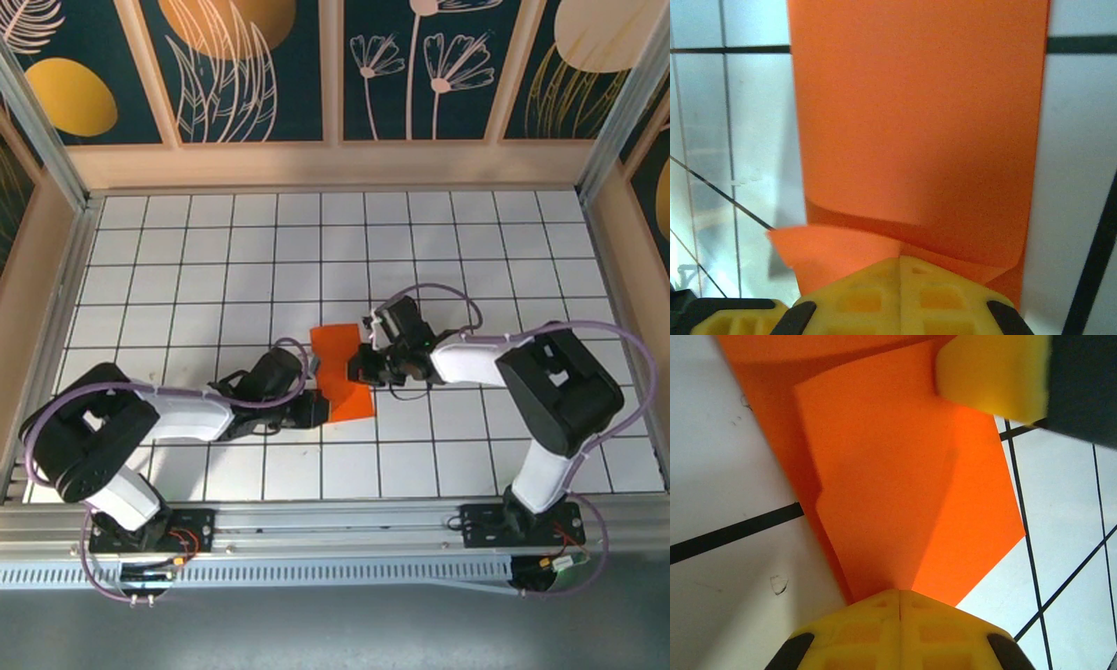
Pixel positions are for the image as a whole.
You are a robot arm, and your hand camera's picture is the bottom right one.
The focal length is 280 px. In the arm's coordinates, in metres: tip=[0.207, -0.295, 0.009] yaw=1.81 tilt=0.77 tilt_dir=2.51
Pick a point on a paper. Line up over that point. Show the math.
Paper: at (900, 488)
Going straight down, the gripper lands at: (892, 602)
Offset right in the image: about 0.003 m
Offset up in the image: about 0.039 m
Image right, in the arm's axes = (cos(yaw), sin(yaw)) = (cos(1.81), sin(1.81)) = (-0.237, 0.972)
Image up, in the arm's axes = (-sin(yaw), cos(yaw)) = (-0.972, -0.237)
Move = offset right * image right + offset up * image up = 0.003 * (-0.237, 0.972) + 0.039 * (-0.972, -0.237) = (-0.039, -0.006) m
New position = tip + move = (0.207, -0.295) + (-0.039, -0.006) = (0.168, -0.301) m
Distance to move = sqrt((-0.039)^2 + (-0.006)^2) = 0.039 m
Lined up before moving (within 0.02 m)? 0.039 >= 0.02, so no
